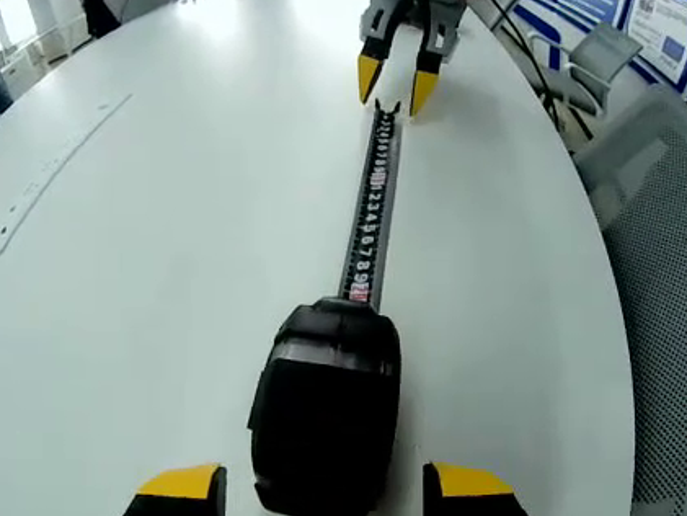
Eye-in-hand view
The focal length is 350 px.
1. Compute the depth of the point at (132, 56) in camera coordinates.
54.2 cm.
2. Find the real distance, not the image one, between the point at (586, 198) and the point at (237, 217).
32.7 cm.
3. distance camera the point at (255, 469)
8.5 cm.
4. Would you say the point at (573, 80) sits under 300 cm away from the camera? Return a boolean.
True
5. Estimate, in the real 3D scene, the distance from the point at (255, 469) to the point at (134, 309).
16.2 cm.
6. how far past the point at (237, 217) is the point at (493, 146), depth-wise
7.4 cm.
7. How far does the point at (573, 80) sit from the point at (132, 56)?
203.8 cm.
